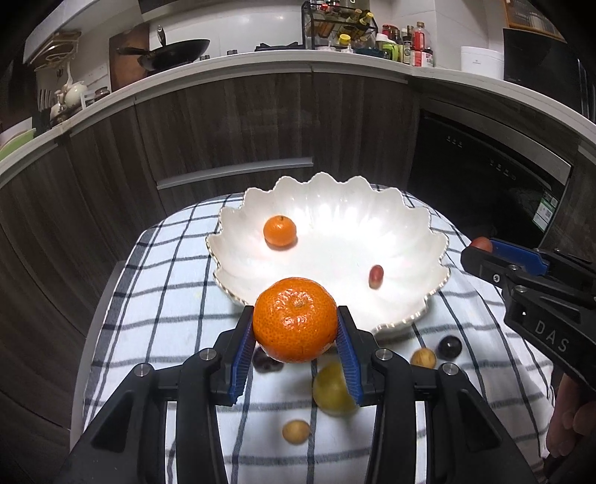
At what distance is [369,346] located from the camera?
8.0 cm

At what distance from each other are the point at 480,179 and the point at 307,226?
0.530m

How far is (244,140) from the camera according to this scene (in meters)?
0.677

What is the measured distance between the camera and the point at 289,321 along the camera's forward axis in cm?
9.7

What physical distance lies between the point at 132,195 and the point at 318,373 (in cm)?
90.3

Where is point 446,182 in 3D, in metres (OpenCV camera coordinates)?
(0.497, -0.233, 0.607)

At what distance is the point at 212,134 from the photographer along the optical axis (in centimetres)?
64.0

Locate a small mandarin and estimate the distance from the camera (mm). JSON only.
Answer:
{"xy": [279, 231], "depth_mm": 303}

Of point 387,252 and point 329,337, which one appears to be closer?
point 329,337

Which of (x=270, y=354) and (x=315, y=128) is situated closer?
(x=270, y=354)

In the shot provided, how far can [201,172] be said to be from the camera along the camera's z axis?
0.720 meters

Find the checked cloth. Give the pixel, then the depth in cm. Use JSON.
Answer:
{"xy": [168, 261], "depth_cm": 31.0}

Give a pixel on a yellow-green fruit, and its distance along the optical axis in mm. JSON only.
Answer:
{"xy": [332, 391], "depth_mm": 148}

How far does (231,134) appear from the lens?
65.5 cm

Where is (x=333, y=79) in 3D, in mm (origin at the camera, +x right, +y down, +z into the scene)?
(122, -556, 571)

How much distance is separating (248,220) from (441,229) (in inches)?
12.78

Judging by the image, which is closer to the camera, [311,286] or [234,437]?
[311,286]

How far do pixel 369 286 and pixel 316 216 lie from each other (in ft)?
0.493

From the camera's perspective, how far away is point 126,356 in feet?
0.632

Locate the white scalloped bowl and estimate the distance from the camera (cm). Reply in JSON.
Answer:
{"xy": [391, 298], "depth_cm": 24.2}

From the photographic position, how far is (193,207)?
0.427 meters
